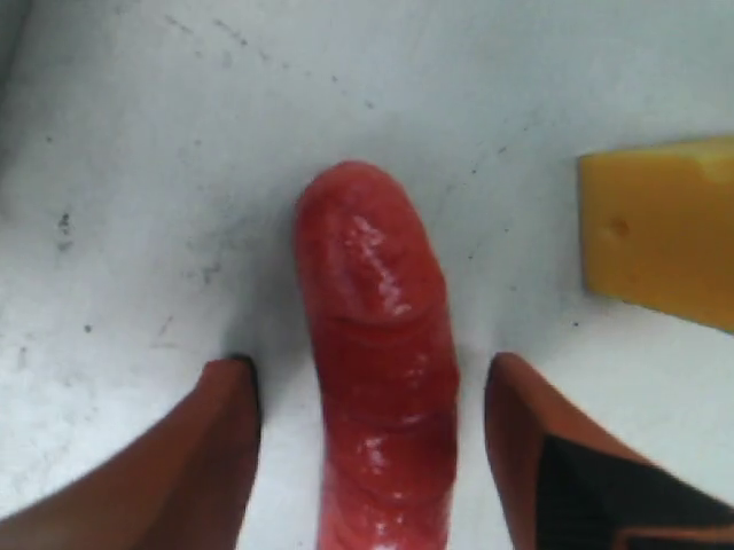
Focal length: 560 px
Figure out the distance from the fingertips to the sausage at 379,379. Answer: Something like 2.1 cm.
